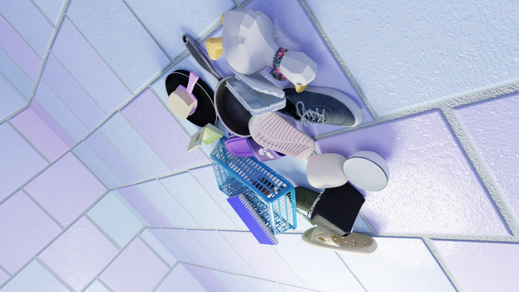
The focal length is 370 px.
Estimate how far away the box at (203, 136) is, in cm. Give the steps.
Edge pixels: (187, 151), (223, 131)
Real size parallel to the image plane ≈ 14.8 cm
Size in the image = √((223 − 187)² + (151 − 131)²) = 41 px
Distance from the camera = focal length × real size / size in the image = 370 × 14.8 / 41 = 133.6 cm
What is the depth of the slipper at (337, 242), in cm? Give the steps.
Edge pixels: (302, 235), (377, 247)
Real size parallel to the image plane ≈ 25.3 cm
Size in the image = √((377 − 302)² + (247 − 235)²) = 76 px
Distance from the camera = focal length × real size / size in the image = 370 × 25.3 / 76 = 123.2 cm
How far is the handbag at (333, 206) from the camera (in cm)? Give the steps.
Edge pixels: (349, 183), (323, 229)
Real size parallel to the image plane ≈ 15.6 cm
Size in the image = √((349 − 323)² + (229 − 183)²) = 53 px
Distance from the camera = focal length × real size / size in the image = 370 × 15.6 / 53 = 108.9 cm
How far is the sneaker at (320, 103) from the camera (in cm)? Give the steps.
Edge pixels: (278, 110), (362, 117)
Real size parallel to the image plane ≈ 20.9 cm
Size in the image = √((362 − 278)² + (117 − 110)²) = 84 px
Distance from the camera = focal length × real size / size in the image = 370 × 20.9 / 84 = 92.1 cm
